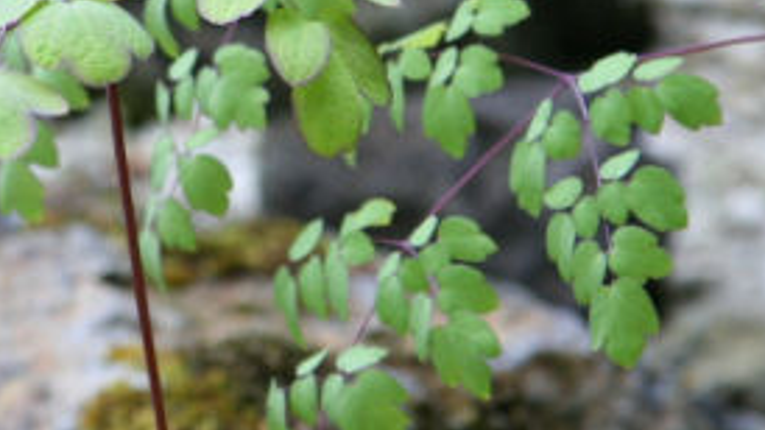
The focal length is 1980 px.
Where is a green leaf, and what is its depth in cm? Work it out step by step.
Location: (85, 40)
Edges: (18, 32), (149, 48)
Size in pixels = √((149 − 18)² + (48 − 32)²) = 132 px
Actual size ≈ 2.1 cm
Distance from the camera = focal length × actual size ÷ size in pixels = 1980 × 2.1 ÷ 132 = 31.5 cm
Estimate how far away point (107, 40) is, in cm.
31.6
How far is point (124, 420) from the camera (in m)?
0.54
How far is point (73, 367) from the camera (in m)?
0.57
